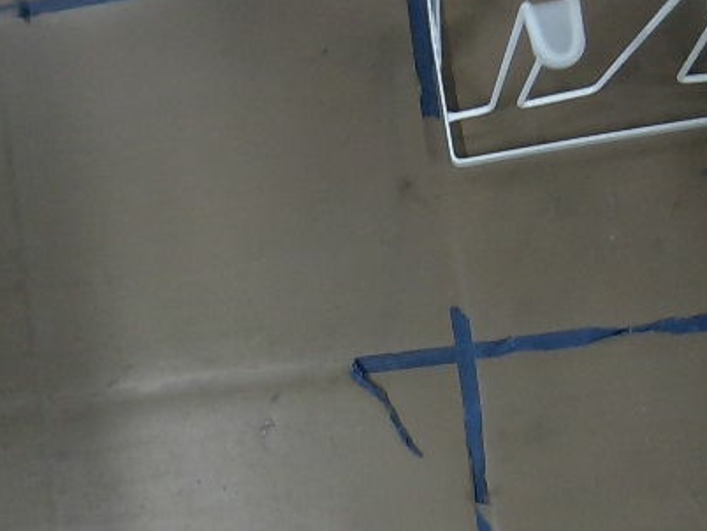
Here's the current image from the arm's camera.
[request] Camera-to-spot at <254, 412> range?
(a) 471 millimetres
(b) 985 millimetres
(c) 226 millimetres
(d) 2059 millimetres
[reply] a
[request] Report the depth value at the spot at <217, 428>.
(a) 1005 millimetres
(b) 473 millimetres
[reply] b
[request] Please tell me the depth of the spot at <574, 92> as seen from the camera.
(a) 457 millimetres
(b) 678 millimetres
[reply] a
